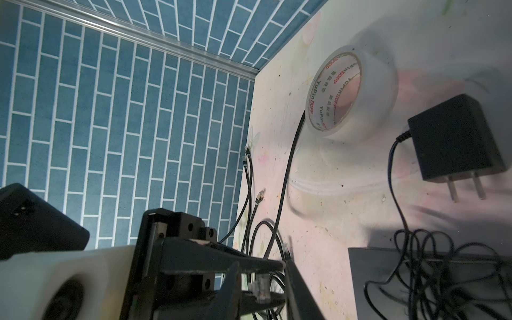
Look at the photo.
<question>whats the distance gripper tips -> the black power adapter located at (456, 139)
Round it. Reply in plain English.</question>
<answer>approx 6 inches</answer>
